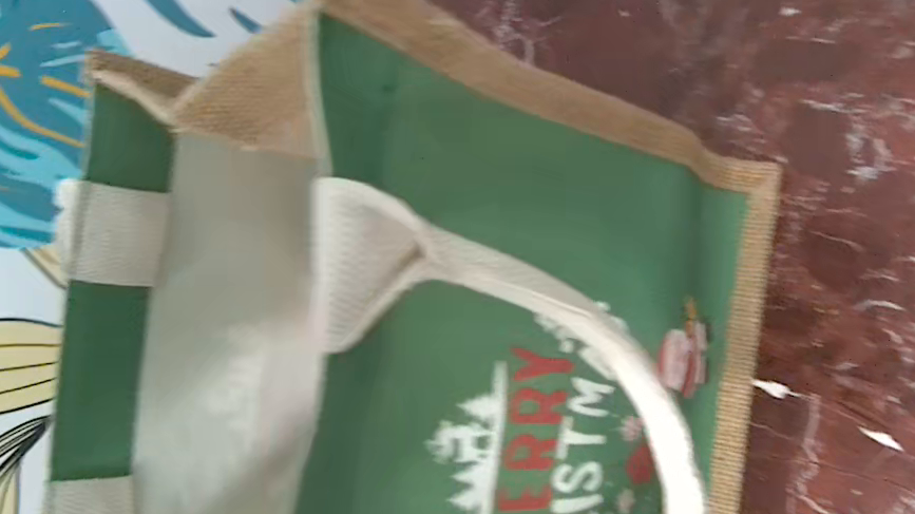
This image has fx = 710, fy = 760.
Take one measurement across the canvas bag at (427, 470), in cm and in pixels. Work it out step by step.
Physical size ≈ 29.9 cm
Opposite edges: (53, 427), (736, 506)
Apparent size = √((736 - 53)² + (506 - 427)²) = 688 px
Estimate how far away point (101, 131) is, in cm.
28.1
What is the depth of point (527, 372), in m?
0.227
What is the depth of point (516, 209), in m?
0.224
